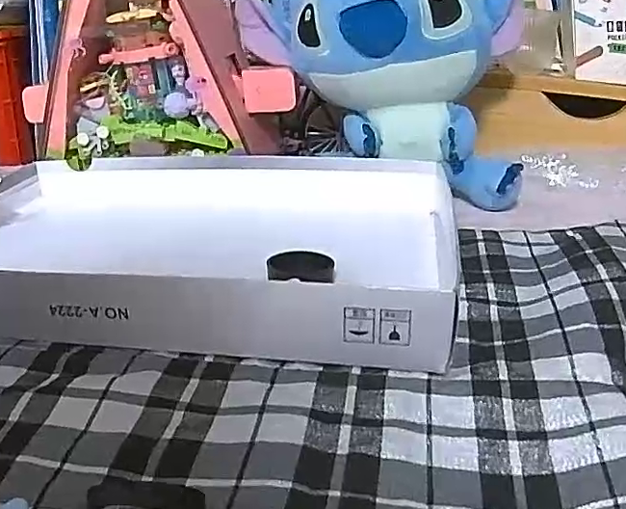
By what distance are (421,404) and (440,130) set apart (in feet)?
0.928

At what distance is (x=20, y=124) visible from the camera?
24.45 inches

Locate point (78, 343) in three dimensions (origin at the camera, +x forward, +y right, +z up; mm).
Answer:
(297, -101, -38)

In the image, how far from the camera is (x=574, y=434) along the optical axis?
9.41 inches

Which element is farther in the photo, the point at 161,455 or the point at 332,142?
the point at 332,142

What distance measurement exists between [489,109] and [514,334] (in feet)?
1.036

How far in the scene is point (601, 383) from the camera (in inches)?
10.50

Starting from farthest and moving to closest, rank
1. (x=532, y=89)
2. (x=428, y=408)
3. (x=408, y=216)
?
(x=532, y=89) > (x=408, y=216) > (x=428, y=408)

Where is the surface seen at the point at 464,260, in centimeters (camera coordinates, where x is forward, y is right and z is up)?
(40.0, 8.6, -0.2)

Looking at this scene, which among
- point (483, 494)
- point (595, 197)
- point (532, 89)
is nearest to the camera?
point (483, 494)

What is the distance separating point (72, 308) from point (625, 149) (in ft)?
1.540

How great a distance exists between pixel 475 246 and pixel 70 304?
238 mm

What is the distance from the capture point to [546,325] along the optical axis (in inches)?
12.33

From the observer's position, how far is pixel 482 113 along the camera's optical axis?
1.907 ft

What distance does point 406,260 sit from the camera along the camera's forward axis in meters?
0.389

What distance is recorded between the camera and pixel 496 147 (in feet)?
1.919

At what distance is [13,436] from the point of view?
0.235m

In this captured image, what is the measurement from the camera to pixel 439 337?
0.273 m

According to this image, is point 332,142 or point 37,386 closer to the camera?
point 37,386

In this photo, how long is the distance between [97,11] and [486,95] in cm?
31.3

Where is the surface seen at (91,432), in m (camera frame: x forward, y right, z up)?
(0.239, -0.077, -0.062)

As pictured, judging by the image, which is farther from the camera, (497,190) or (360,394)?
(497,190)

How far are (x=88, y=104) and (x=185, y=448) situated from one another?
0.382 meters
